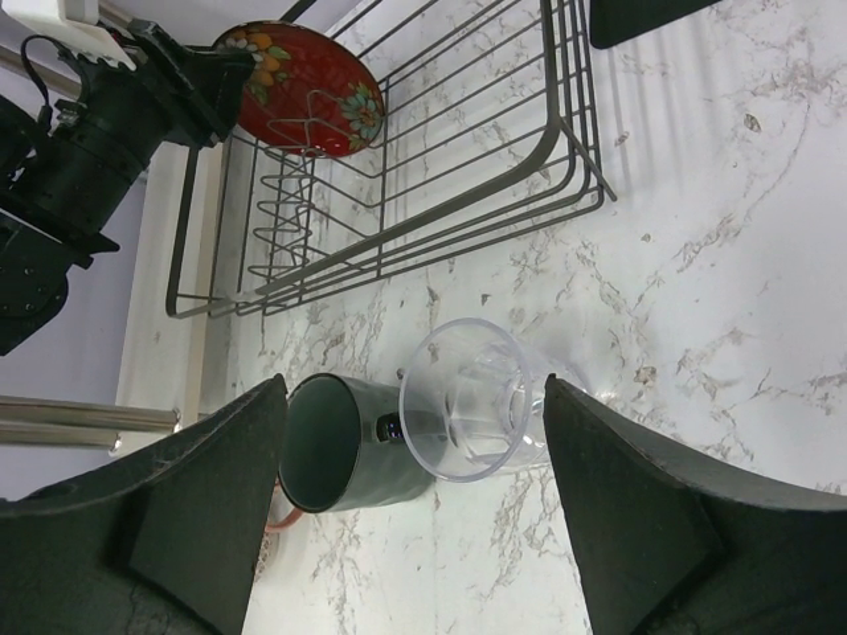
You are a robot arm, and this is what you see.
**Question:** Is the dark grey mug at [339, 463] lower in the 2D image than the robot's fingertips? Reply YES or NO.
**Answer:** YES.

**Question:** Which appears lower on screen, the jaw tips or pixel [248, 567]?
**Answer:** Pixel [248, 567].

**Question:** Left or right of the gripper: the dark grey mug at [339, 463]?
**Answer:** left

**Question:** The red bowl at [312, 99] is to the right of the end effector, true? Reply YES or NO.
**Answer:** NO.

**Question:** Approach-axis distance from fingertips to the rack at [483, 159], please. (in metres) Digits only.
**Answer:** 0.282

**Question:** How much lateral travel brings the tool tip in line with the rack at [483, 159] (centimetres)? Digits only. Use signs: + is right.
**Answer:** +5.4

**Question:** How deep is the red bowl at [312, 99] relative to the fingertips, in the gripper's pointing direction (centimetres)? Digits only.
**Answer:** 38.5

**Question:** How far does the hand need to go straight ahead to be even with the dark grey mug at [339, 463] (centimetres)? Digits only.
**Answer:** 9.0

